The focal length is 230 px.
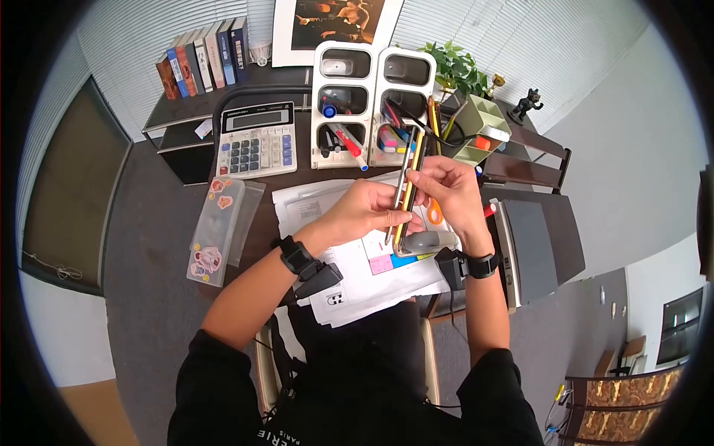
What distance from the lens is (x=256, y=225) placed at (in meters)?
0.356

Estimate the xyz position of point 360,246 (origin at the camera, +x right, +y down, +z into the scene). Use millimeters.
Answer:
(-10, 39, 381)

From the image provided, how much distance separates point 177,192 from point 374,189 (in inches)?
49.47

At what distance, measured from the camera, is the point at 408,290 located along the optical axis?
14.89 inches

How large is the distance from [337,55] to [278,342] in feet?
2.250

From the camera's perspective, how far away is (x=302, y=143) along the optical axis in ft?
1.430

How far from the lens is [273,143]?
392 millimetres

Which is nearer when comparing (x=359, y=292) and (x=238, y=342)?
(x=238, y=342)

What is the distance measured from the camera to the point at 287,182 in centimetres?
39.4

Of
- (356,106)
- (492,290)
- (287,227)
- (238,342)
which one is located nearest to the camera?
(238,342)

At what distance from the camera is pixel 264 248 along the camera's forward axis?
0.351 meters

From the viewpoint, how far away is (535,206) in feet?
2.190

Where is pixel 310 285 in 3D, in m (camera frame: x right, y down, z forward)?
(-0.079, 0.089, 0.312)

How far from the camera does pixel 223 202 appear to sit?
33.2 cm

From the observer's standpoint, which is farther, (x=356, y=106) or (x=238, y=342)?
(x=356, y=106)

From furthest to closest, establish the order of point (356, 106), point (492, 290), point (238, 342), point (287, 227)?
point (356, 106), point (287, 227), point (492, 290), point (238, 342)

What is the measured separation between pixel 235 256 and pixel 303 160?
0.217m

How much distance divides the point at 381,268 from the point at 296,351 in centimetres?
30.9

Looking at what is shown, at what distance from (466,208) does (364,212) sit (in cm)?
13.4

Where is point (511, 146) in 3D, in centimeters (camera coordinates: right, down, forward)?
(95.4, -50.5, 122.9)

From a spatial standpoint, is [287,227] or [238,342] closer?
[238,342]

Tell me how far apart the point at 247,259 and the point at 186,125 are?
0.896 m

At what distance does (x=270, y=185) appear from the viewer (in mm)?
385
